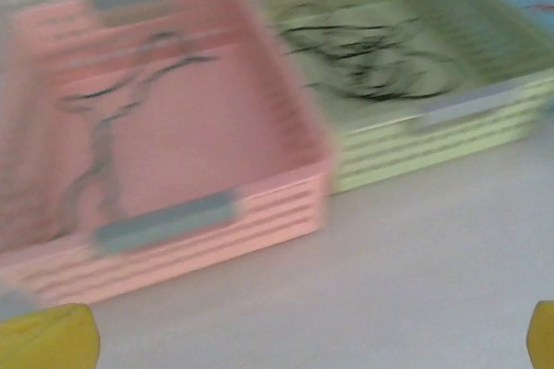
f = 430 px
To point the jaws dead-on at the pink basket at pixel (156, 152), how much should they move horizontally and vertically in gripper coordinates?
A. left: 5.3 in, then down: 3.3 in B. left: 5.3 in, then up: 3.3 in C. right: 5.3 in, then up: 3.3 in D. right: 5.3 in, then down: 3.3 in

A

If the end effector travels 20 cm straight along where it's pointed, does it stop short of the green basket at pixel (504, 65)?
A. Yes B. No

A

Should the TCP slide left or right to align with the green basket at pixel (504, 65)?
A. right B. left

A

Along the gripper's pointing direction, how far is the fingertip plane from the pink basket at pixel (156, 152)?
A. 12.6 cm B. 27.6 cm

B

